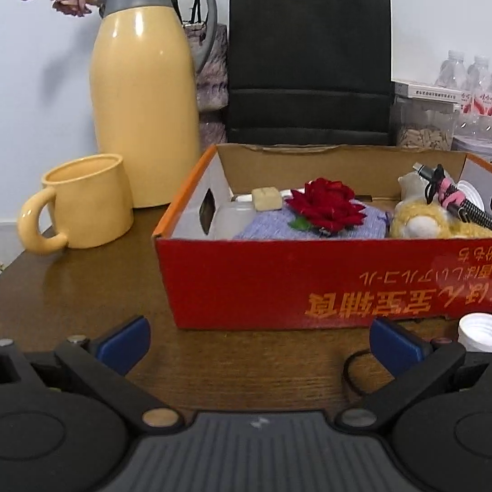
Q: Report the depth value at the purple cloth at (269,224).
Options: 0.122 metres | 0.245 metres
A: 0.245 metres
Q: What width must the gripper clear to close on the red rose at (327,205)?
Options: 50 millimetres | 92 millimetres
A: 50 millimetres
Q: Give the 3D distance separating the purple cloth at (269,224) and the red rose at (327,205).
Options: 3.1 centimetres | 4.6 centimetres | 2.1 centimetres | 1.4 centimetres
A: 4.6 centimetres
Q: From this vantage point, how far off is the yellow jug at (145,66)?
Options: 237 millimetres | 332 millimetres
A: 332 millimetres
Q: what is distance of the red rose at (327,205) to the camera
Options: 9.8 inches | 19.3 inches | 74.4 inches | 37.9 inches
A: 9.8 inches
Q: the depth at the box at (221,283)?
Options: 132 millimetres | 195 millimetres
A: 195 millimetres
